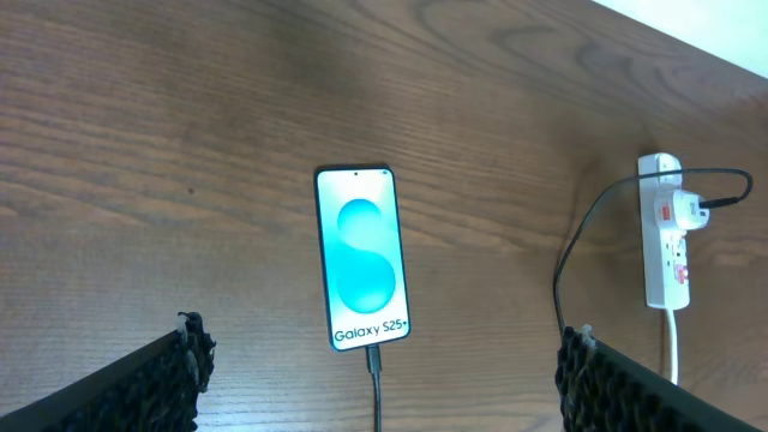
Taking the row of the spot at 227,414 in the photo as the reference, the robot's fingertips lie above it.
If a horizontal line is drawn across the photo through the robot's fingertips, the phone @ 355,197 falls above it.
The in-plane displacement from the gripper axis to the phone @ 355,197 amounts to 3 centimeters to the left and 7 centimeters down.
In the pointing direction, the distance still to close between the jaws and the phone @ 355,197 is 25 centimeters.
